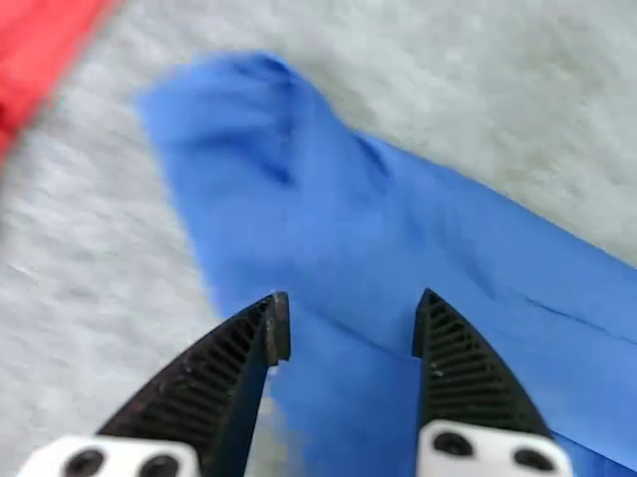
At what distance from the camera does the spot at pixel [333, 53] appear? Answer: approximately 141mm
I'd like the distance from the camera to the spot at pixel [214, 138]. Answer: approximately 136mm
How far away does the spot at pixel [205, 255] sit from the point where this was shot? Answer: approximately 145mm
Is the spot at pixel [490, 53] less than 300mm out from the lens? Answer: yes
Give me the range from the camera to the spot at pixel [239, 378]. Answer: approximately 94mm
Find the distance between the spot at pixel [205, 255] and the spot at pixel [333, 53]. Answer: approximately 76mm
